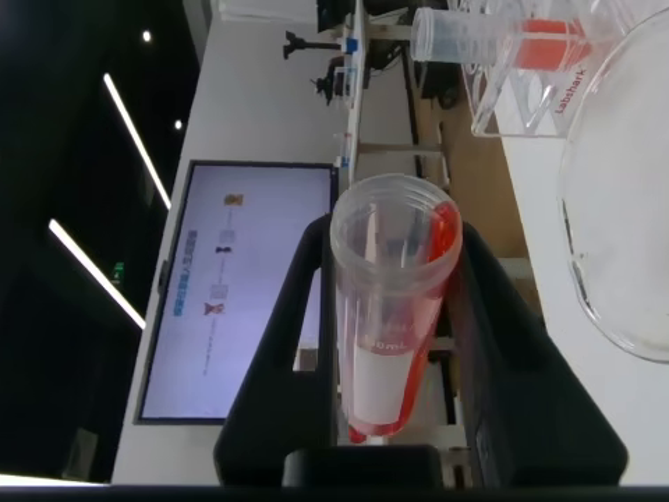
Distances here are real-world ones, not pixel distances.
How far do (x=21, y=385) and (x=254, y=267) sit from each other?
2.662 metres

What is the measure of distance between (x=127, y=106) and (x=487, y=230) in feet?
14.911

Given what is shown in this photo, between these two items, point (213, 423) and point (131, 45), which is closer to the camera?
point (213, 423)

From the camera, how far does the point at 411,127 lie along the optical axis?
4.332 metres

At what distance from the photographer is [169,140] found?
5948 mm

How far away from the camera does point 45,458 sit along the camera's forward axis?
428.4 cm

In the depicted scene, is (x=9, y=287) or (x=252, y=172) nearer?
(x=252, y=172)

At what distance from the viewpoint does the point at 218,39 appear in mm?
4431

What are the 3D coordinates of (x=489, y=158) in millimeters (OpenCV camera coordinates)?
(836, -497, 2382)

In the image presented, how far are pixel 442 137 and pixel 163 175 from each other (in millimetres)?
3881

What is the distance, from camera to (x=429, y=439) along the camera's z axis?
140.6 centimetres

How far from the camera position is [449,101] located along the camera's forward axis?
3113 millimetres

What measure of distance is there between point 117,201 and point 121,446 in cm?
311.1

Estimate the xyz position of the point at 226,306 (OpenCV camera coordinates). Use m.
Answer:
(-0.700, 0.359, 2.969)

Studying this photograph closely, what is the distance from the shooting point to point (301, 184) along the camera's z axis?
3.428 meters

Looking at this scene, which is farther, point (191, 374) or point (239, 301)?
point (239, 301)

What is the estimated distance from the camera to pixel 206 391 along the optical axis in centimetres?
272.2

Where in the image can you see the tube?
(396,321)
